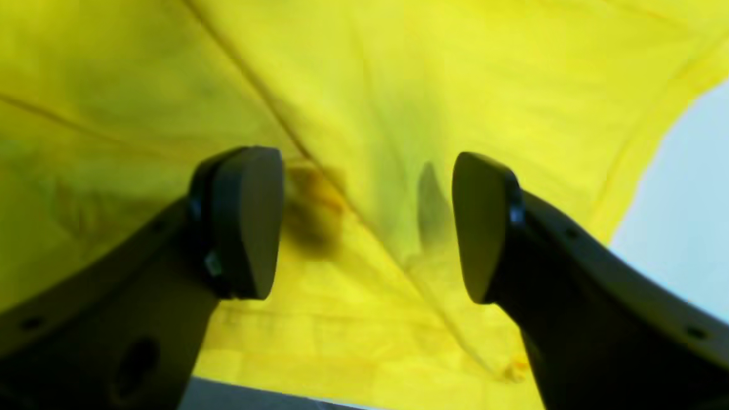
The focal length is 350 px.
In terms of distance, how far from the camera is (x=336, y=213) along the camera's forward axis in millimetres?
155

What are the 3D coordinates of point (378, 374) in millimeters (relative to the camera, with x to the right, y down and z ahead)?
(7, 89, 180)

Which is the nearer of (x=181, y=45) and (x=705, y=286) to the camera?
(x=181, y=45)

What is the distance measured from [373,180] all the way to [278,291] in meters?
0.069

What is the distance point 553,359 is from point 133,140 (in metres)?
0.160

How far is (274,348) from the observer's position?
17.1cm

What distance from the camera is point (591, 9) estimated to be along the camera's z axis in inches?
5.50

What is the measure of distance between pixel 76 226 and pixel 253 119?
90 millimetres

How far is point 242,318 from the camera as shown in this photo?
0.166 m

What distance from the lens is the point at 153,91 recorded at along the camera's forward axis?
13.5cm

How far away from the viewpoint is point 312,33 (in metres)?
0.134

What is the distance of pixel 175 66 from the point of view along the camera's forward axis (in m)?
0.133

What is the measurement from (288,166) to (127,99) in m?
0.067

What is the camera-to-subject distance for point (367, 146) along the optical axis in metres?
0.147

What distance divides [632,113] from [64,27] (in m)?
0.232

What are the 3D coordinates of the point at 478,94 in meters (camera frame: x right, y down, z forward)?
(0.048, -0.046, 0.146)

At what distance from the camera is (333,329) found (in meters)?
0.171

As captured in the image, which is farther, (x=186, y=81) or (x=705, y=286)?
(x=705, y=286)

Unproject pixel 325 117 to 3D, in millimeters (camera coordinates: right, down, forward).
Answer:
(-16, -36, 142)

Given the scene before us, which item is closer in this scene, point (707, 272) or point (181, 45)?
point (181, 45)

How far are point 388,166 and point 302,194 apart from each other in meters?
0.039
